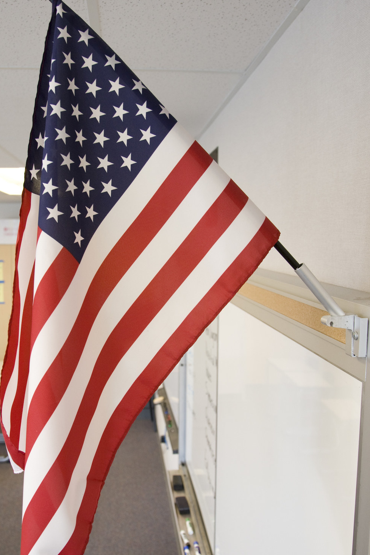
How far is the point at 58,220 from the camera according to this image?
776mm

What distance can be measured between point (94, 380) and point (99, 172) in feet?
1.32

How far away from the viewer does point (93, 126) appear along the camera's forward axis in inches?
31.5

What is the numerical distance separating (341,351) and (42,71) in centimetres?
77

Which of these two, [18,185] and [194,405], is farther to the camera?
[18,185]

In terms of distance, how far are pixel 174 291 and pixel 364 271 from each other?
365 millimetres

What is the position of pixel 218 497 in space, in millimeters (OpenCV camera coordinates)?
(150, 1003, 1904)

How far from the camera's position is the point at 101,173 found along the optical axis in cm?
81

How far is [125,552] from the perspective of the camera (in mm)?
3242

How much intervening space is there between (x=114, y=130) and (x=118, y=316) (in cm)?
35

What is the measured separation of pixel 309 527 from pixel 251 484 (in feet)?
1.53

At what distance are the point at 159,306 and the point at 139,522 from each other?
11.6ft

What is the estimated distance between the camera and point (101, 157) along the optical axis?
0.81m

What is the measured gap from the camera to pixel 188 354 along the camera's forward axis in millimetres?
3004

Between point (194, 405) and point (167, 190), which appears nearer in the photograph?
point (167, 190)

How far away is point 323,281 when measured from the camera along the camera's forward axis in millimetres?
996

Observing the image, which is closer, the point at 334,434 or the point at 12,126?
the point at 334,434

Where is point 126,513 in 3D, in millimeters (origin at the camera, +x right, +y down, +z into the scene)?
(-529, 2139, 3723)

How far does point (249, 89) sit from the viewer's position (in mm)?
1546

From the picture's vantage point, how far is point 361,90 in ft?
2.76

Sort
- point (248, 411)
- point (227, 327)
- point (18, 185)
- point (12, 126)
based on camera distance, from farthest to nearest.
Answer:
point (18, 185), point (12, 126), point (227, 327), point (248, 411)

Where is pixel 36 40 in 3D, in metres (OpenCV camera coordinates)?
(-0.42, -0.66, 1.20)

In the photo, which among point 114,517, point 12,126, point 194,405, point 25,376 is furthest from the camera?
point 114,517
